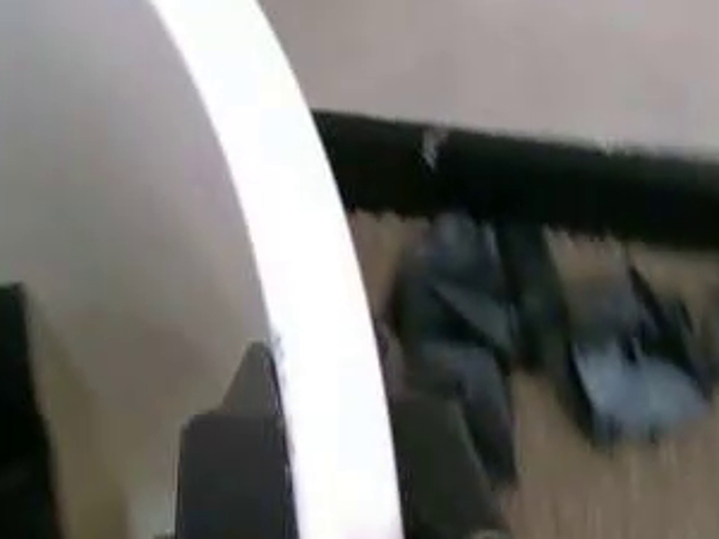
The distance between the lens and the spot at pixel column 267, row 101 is 121 mm.
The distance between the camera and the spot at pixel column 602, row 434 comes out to 404 mm.
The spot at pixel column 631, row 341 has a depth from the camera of 407 mm.
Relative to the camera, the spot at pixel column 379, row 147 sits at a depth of 420 mm.
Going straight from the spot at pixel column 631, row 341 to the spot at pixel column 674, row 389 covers 26 mm.
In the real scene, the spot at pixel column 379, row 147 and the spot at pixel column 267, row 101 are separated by 301 mm, point to point.
